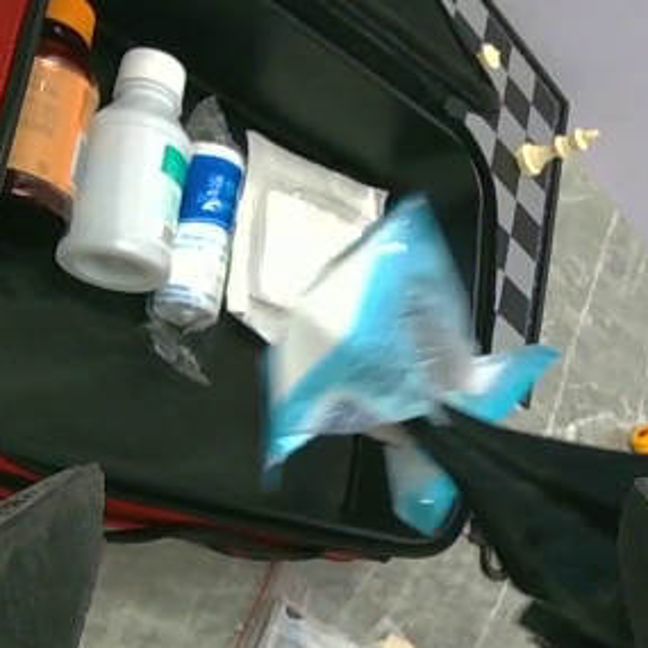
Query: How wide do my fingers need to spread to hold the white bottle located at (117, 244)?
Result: 4 cm
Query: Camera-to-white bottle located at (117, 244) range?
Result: 35 cm
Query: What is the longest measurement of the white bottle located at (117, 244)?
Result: 10 cm
